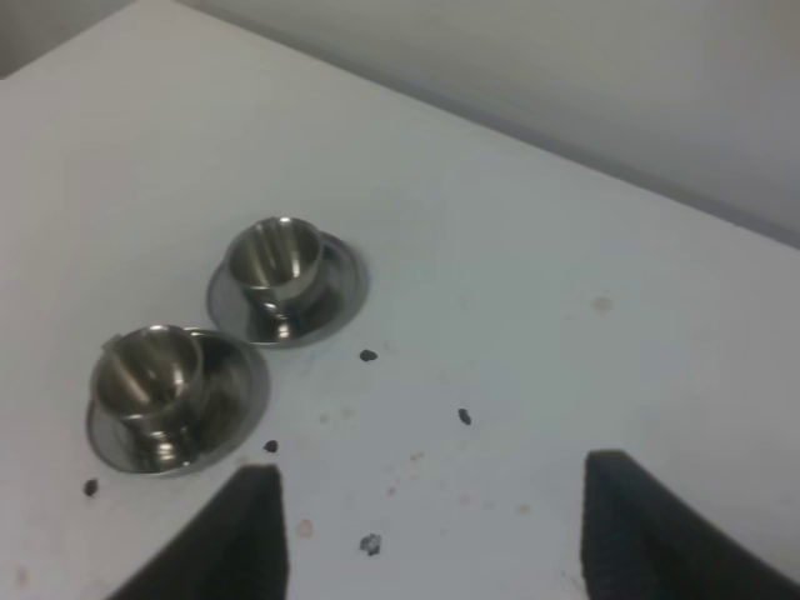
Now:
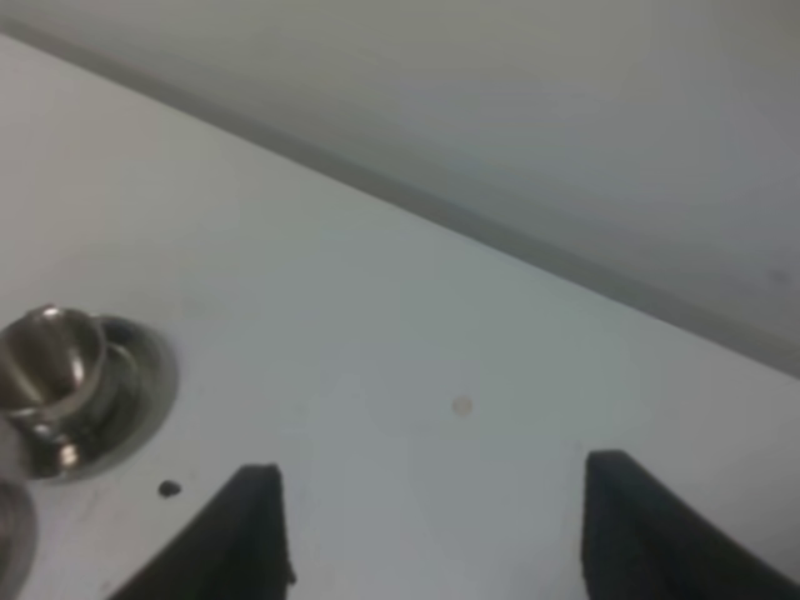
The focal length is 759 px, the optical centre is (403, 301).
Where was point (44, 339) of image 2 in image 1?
[276, 240]
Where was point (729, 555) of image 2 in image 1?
on the gripper
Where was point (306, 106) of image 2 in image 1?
[467, 70]
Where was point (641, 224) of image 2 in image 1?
[766, 164]
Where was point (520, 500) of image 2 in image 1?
[652, 377]
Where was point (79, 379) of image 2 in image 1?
[296, 275]
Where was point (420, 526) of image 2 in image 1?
[567, 392]
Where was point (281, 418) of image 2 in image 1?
[452, 310]
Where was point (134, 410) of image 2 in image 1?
[338, 299]
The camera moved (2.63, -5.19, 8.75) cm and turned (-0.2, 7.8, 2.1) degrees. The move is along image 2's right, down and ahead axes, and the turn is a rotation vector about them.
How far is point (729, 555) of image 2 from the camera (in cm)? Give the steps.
Same point in image 1: it moves with the camera, so can't triangulate
Depth ≈ 8.6 cm
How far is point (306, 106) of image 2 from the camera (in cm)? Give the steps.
Same point in image 1: (467, 70)
Lens distortion: small
With the camera's turn undone = (467, 70) rotated by (0.2, -7.8, -2.1) degrees = (355, 67)
Parallax in x = 355 - 306 = 49 px
Pixels from centre = 355 - 403 = -48 px
Depth = (focal length · move right - pixels from centre · move ahead) / parallax = (759 · 2.63 - (-48) · 8.75) / 49 = (1996.17 - (-420)) / 49 = 2416.17 / 49 = 49.3 cm
